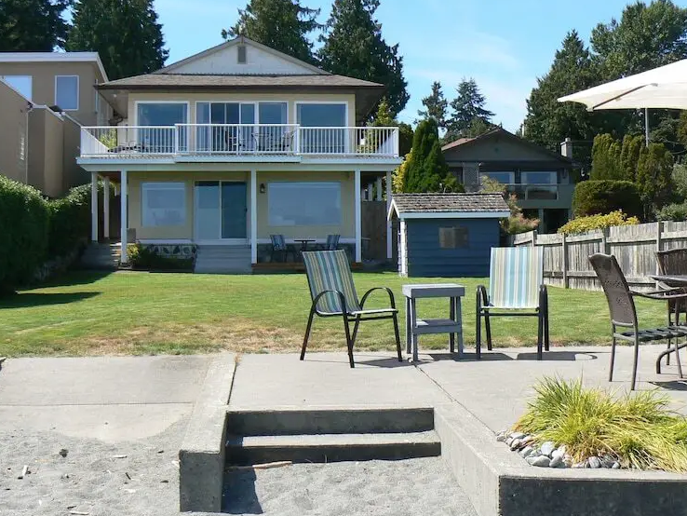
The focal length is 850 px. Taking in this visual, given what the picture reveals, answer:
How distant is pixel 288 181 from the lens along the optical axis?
26677mm

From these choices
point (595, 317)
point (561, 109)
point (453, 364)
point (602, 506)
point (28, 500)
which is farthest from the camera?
point (561, 109)

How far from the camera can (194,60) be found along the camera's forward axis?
28.9 m

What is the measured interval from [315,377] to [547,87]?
5236 centimetres

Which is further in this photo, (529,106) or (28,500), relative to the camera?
(529,106)

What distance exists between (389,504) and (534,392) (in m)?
1.97

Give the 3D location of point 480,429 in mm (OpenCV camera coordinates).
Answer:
(737, 922, 4612)

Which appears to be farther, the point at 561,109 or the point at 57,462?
the point at 561,109

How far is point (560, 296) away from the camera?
46.5 feet

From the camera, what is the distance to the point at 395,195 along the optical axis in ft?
79.1

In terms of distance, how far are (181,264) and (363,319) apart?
17.4m

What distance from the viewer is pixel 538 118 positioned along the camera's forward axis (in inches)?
2215

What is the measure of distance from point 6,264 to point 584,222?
16.1 metres

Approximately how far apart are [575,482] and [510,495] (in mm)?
287

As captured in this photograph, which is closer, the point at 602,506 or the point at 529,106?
the point at 602,506

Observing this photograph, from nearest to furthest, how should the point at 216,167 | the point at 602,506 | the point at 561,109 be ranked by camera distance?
the point at 602,506
the point at 216,167
the point at 561,109

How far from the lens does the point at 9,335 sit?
8.55m

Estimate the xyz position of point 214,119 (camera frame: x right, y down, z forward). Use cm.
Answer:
(-407, -437, 2686)

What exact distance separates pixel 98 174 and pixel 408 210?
36.8 feet

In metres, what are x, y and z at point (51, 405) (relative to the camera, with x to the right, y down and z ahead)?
(-2.11, 1.07, 6.17)

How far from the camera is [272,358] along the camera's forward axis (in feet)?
25.1

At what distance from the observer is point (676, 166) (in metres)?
45.4

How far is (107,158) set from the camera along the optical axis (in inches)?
957
